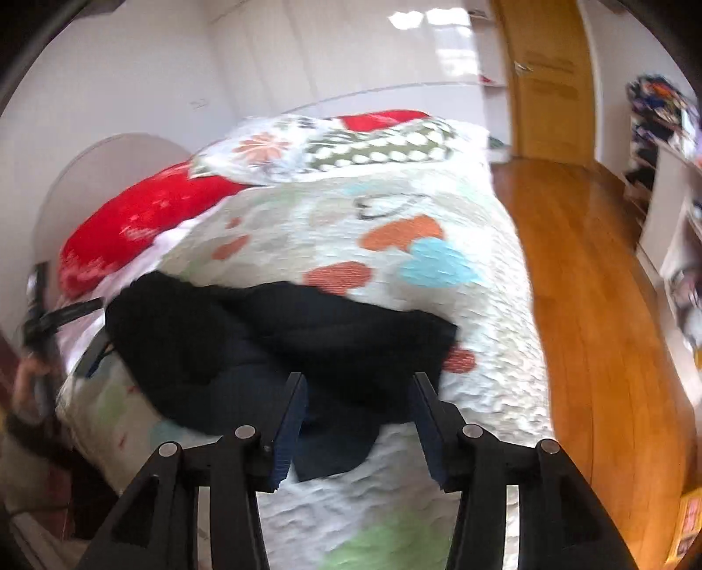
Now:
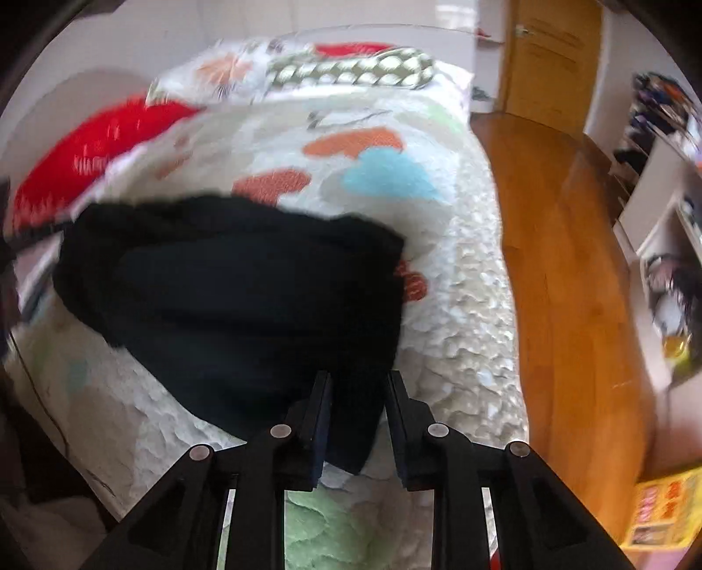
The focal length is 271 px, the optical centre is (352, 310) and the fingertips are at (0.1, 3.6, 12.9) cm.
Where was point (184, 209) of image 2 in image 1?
[253, 295]
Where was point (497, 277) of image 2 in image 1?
[529, 341]
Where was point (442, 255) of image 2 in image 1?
[485, 332]
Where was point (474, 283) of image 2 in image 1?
[510, 350]
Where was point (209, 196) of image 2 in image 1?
[279, 284]
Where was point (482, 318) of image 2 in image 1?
[518, 378]
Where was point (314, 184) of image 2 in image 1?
[376, 279]
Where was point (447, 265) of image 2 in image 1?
[489, 340]
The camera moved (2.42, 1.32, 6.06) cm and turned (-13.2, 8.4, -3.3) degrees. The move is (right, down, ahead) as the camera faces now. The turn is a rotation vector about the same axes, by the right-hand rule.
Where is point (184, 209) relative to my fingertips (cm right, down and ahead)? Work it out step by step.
Match in image 1: (253, 295)
Lens distortion: too large to triangulate
Estimated depth ≈ 23.5 cm
Right of the camera ≈ -18.1 cm
Down from the camera ≈ -10.9 cm
From the fingertips = (right, down, depth) − fingertips = (-18.1, -10.9, 23.5) − (0.1, 3.6, 12.9) = (-18.2, -14.5, 10.6) cm
Between the fingers? no
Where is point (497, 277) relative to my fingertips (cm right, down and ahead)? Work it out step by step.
Match in image 1: (529, 341)
Lens distortion: too large to triangulate
Estimated depth ≈ 22.9 cm
Right of the camera ≈ 13.8 cm
Down from the camera ≈ -3.1 cm
From the fingertips = (right, down, depth) − fingertips = (13.8, -3.1, 22.9) − (0.1, 3.6, 12.9) = (13.7, -6.7, 10.0) cm
Between the fingers? no
